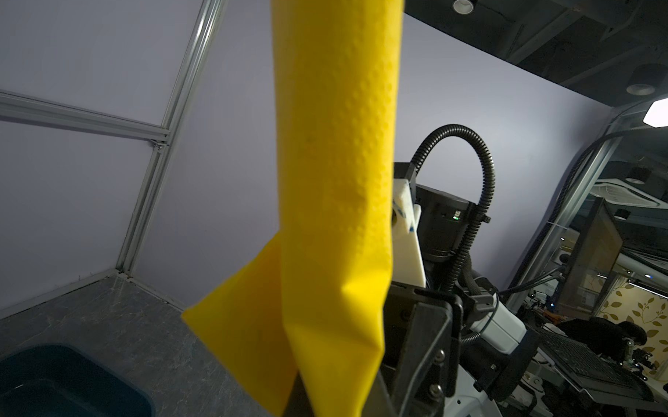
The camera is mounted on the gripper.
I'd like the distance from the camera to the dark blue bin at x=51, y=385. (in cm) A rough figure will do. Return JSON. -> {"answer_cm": 41}
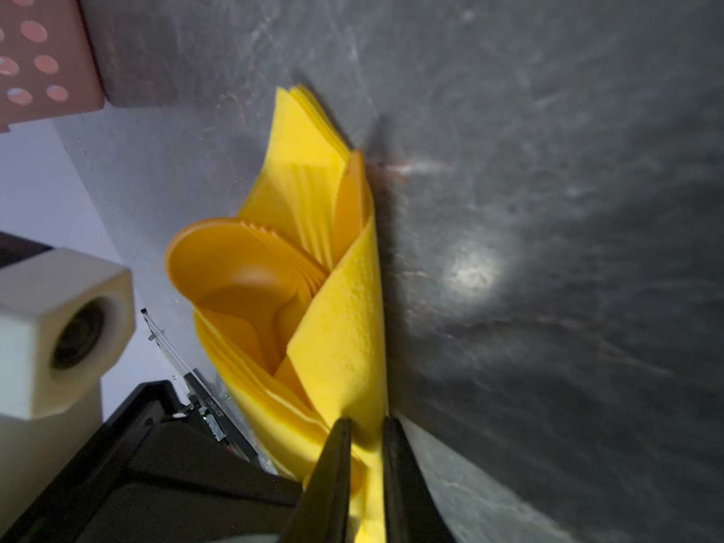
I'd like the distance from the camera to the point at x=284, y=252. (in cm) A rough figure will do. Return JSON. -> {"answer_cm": 10}
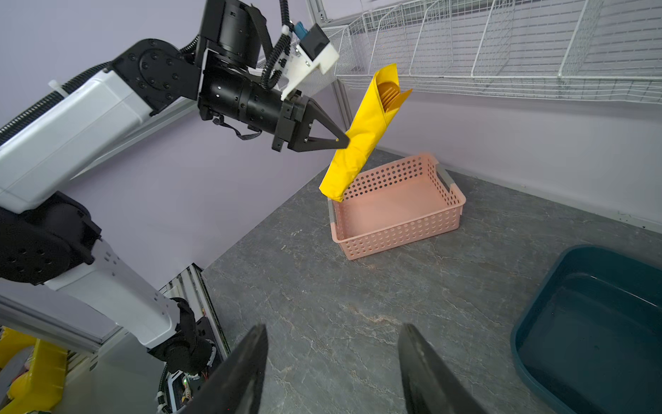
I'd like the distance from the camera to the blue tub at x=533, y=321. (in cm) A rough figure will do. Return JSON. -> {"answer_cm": 38}
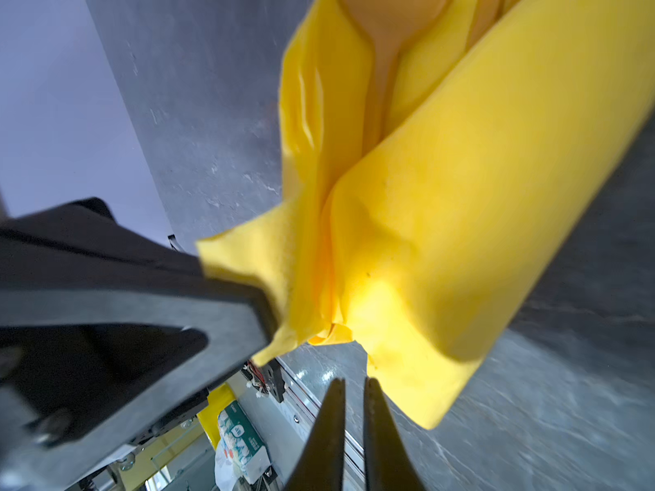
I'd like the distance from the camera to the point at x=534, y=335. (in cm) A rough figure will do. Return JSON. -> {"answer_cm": 9}
